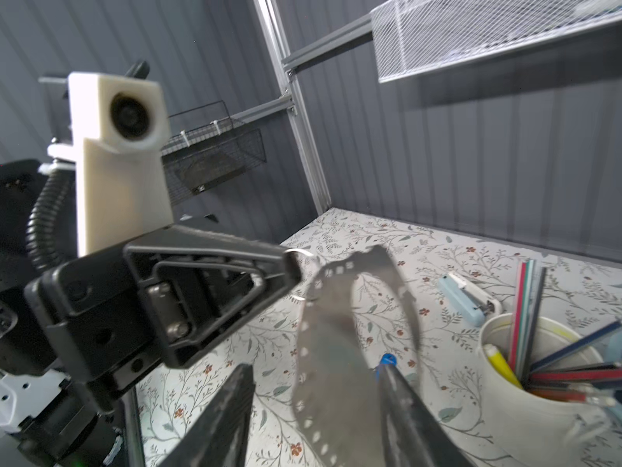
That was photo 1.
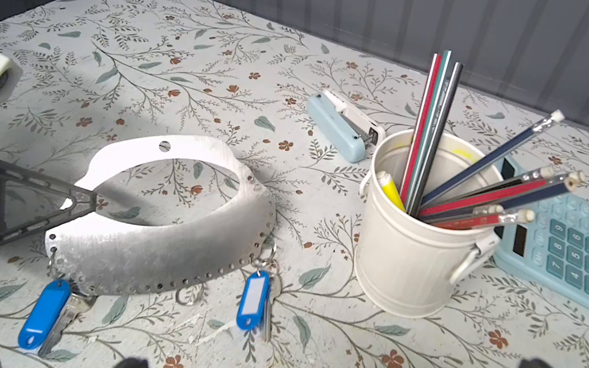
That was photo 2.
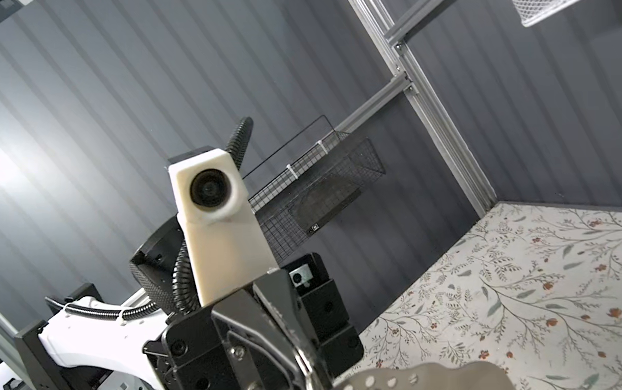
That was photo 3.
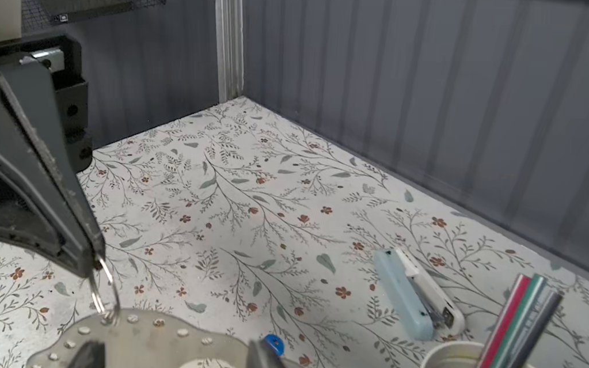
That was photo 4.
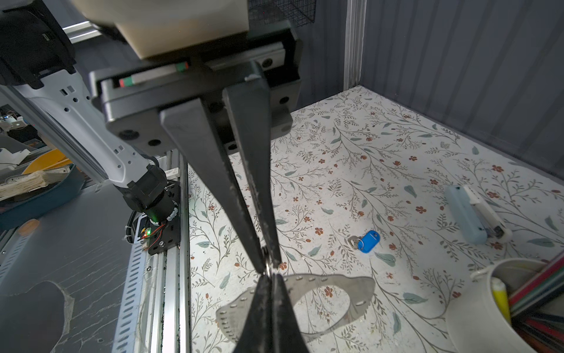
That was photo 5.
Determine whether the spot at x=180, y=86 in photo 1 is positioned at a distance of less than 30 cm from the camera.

No

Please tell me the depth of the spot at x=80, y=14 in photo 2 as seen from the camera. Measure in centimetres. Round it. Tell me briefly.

Depth: 63 cm.

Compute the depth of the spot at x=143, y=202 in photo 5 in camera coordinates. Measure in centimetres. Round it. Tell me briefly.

It's roughly 42 cm from the lens.

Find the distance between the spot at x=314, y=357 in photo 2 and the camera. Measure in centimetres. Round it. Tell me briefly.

I'd say 29 cm.

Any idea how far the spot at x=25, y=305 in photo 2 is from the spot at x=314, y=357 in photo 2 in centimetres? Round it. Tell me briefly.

Somewhere around 23 cm.

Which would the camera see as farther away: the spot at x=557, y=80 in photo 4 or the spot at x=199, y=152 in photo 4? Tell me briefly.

It's the spot at x=199, y=152 in photo 4.

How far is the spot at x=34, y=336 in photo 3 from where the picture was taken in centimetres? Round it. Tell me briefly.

Somewhere near 39 cm.

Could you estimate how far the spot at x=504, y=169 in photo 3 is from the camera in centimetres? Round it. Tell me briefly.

Looks like 81 cm.

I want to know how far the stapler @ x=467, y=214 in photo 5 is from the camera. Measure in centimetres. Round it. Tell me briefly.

33 cm from the camera.

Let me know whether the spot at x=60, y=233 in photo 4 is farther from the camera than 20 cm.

No

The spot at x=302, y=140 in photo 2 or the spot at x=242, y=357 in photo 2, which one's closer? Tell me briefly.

The spot at x=242, y=357 in photo 2 is in front.

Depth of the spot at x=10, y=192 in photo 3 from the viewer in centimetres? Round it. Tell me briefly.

I'd say 70 cm.

